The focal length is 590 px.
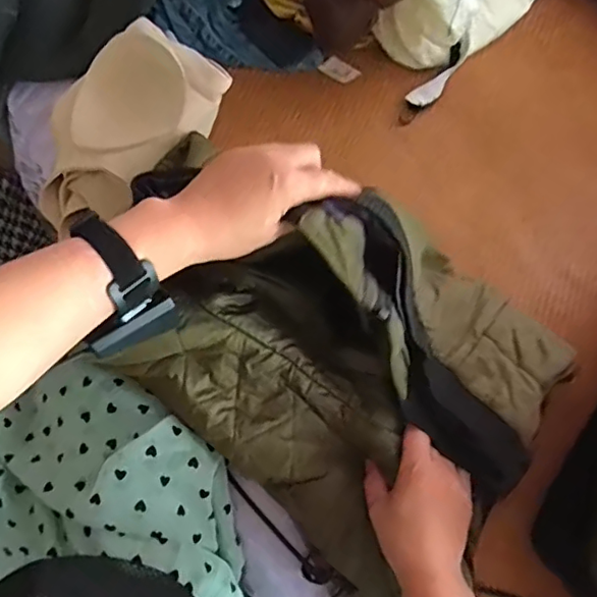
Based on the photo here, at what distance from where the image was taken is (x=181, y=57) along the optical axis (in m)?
0.598

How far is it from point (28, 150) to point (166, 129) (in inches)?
9.87

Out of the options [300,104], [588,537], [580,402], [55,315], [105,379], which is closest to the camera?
[55,315]

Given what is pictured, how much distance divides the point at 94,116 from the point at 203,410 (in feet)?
1.134

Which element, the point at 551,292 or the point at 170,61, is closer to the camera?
the point at 170,61

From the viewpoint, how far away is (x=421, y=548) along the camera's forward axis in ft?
1.482

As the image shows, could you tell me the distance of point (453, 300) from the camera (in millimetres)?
559

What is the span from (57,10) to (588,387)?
2.381ft

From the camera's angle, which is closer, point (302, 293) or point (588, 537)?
point (588, 537)

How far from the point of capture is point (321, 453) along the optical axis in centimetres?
51.0

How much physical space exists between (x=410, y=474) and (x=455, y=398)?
0.252 feet

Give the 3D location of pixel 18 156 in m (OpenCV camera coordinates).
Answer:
(-0.374, -0.189, 0.759)

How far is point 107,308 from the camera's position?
375 mm

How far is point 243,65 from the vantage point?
720 millimetres

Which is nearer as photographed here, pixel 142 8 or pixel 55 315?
pixel 55 315

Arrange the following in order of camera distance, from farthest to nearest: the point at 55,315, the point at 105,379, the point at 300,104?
the point at 300,104 → the point at 105,379 → the point at 55,315

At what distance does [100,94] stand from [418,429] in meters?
0.471

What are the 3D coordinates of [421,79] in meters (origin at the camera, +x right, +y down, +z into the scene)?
(0.137, -0.250, 0.722)

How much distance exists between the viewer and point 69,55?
69.8 cm

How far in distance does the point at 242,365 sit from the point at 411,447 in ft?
0.508

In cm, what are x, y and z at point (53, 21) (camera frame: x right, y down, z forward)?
(-30.1, -33.6, 70.9)

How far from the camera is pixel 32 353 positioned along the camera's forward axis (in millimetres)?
331

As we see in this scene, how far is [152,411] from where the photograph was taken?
529 millimetres
